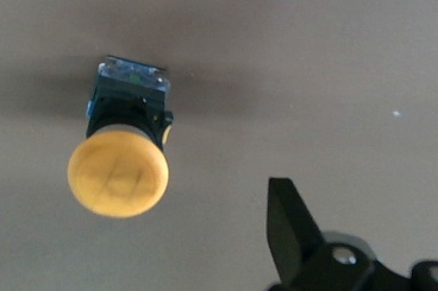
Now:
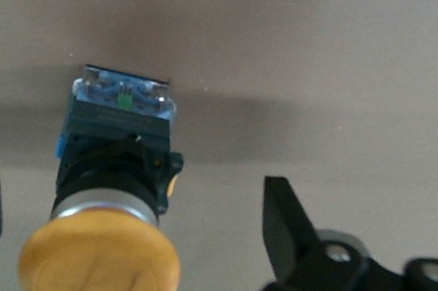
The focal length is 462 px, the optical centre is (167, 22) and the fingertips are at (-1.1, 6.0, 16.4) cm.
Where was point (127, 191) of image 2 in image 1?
[135, 126]
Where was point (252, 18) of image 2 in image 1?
[226, 22]
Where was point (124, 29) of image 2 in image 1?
[134, 29]
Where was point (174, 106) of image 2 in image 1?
[168, 84]
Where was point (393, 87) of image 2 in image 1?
[329, 76]
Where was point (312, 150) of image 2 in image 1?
[271, 122]
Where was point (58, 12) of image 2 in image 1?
[89, 17]
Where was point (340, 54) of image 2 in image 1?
[290, 50]
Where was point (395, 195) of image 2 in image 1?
[335, 160]
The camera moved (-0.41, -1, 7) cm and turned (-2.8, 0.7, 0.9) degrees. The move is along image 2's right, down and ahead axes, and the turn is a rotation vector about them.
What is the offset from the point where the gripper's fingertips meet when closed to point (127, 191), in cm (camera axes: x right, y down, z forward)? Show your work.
Same point in image 1: (135, 126)
Lens distortion: small
Corrected for the turn = (135, 126) rotated by (2.8, -0.7, -0.9) degrees = (131, 103)
Disparity in y = 103 - 191 = -88 px
Pixels from centre = 103 - 22 = 81 px
Depth = (focal length * move down - pixels from centre * move ahead) / disparity = (462 * (-1) - 81 * 7) / (-88) = (-462 - 567) / (-88) = -1029 / (-88) = 11.7 cm
Right of the camera = (x - centre x) * depth / focal length = (127 - 167) * 11.7 / 462 = -1.0 cm
Down from the camera = (y - centre y) * depth / focal length = (191 - 22) * 11.7 / 462 = 4.3 cm
From the fingertips = (right, down, depth) - fingertips = (-1.0, 4.3, 11.7) - (-1.1, 6.0, 16.4) = (0.1, -1.7, -4.7) cm
Is that point where the fingertips would close? no
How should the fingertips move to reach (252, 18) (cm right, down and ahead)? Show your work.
Same point in image 1: (226, 22)
Lens distortion: small
Corrected for the turn = (226, 22) rotated by (2.8, -0.7, -0.9) degrees = (220, -1)
Disparity in x = 220 - 252 = -32 px
Pixels from centre = 220 - 167 = 53 px
Depth = (focal length * move right - pixels from centre * move ahead) / disparity = (462 * (-0.41) - 53 * 7) / (-32) = (-189.42 - 371) / (-32) = -560.42 / (-32) = 17.5 cm
Right of the camera = (x - centre x) * depth / focal length = (252 - 167) * 17.5 / 462 = 3.2 cm
Down from the camera = (y - centre y) * depth / focal length = (18 - 22) * 17.5 / 462 = -0.2 cm
From the fingertips = (right, down, depth) - fingertips = (3.2, -0.2, 17.5) - (-1.1, 6.0, 16.4) = (4.3, -6.2, 1.1) cm
Is that point where the fingertips would close? no
